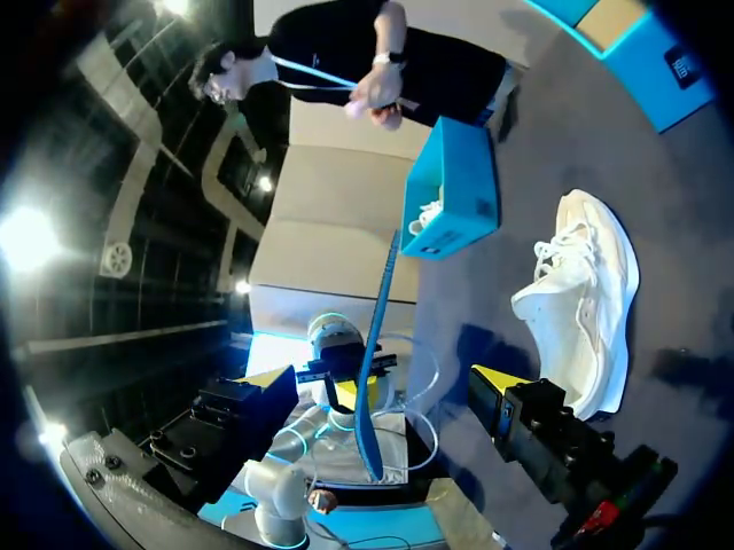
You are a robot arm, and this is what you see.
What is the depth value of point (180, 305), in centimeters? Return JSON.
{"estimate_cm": 353.6}

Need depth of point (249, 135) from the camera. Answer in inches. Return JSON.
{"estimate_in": 163.4}

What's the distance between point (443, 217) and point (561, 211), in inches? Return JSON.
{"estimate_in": 10.5}

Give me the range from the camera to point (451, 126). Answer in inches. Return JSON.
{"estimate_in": 19.9}

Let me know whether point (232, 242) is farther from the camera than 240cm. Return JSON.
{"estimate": true}

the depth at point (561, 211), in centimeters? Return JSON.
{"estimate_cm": 24.0}

